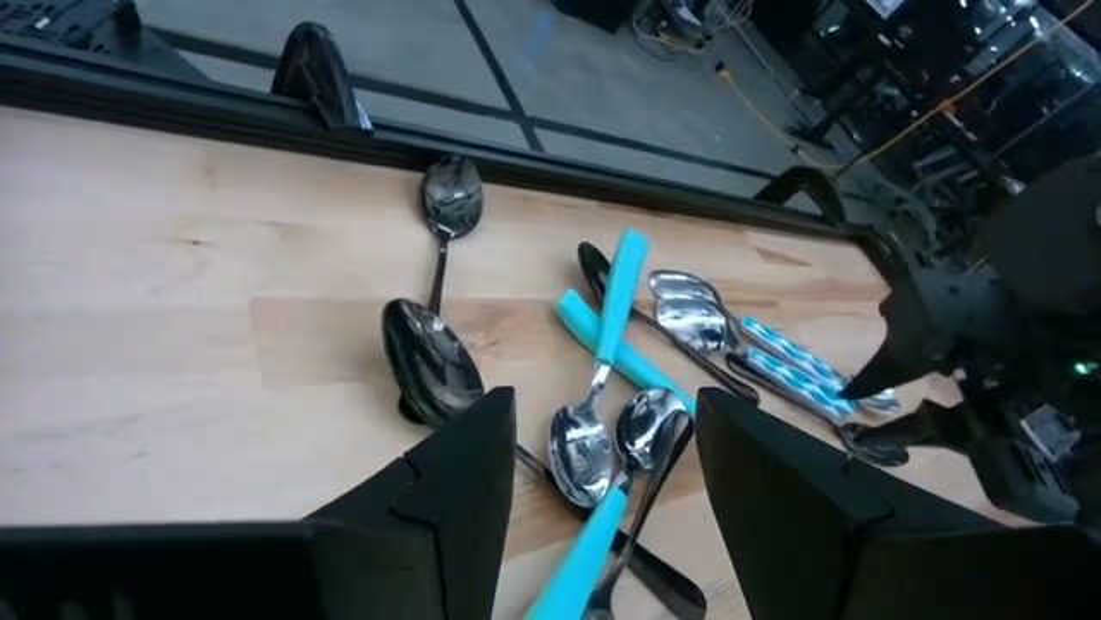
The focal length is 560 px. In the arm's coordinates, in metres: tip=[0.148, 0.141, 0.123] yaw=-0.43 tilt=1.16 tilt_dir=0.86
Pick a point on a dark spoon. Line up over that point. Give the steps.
Dark spoon: pixel (437, 378)
Spot straight below the gripper: (380, 587)
Offset right in the picture ~ 0.001 m
Offset up in the picture ~ 0.079 m
Picture right, in the arm's axes = (cos(yaw), sin(yaw)) = (cos(-0.43), sin(-0.43)) = (0.909, -0.417)
Picture up, in the arm's axes = (-sin(yaw), cos(yaw)) = (0.417, 0.909)
Move = offset right * picture right + offset up * picture up = 0.001 * (0.909, -0.417) + 0.079 * (0.417, 0.909) = (0.034, 0.071) m
New position = tip + move = (0.148, 0.141) + (0.034, 0.071) = (0.182, 0.212) m
Length of the move = sqrt(0.034**2 + 0.071**2) = 0.079 m
Already lined up (within 0.02 m)? 0.079 >= 0.02, so no
